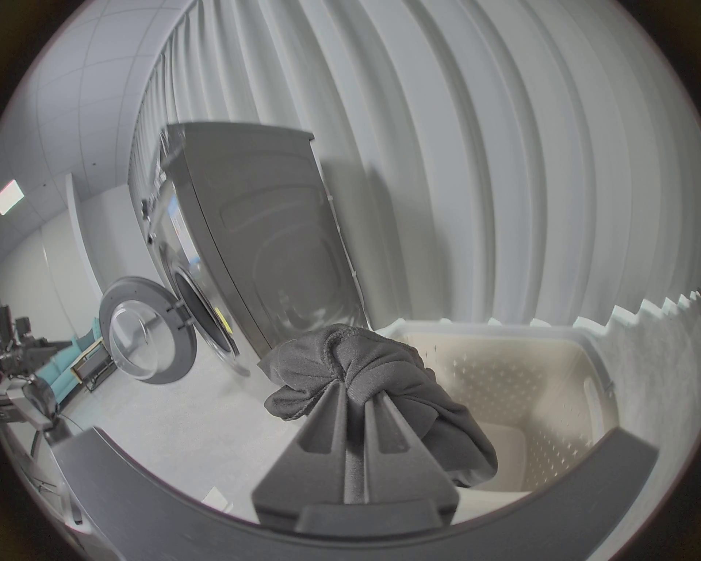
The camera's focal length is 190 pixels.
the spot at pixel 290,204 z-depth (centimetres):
40.9
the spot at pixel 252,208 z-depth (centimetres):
32.6
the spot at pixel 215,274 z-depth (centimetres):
26.7
